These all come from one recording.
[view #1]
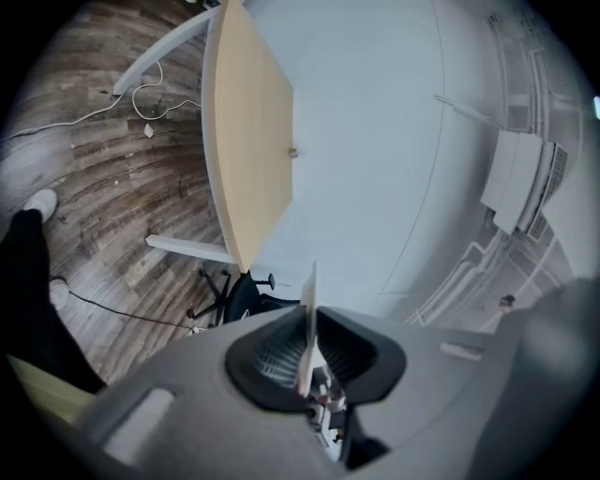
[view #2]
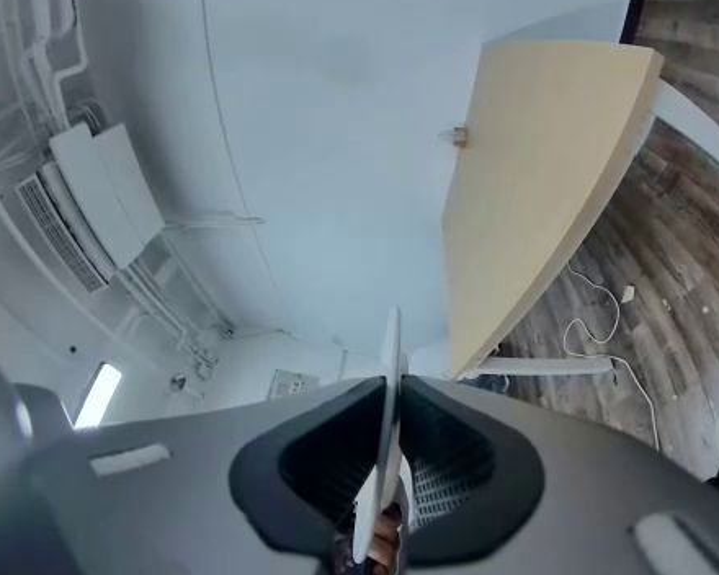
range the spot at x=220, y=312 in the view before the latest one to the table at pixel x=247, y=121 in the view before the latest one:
169 cm
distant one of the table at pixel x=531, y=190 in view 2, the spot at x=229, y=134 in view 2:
the spot at x=229, y=134 in view 2
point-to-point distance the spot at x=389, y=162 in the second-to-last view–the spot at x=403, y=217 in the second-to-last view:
63 cm
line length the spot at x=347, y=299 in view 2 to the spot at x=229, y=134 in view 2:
178 cm
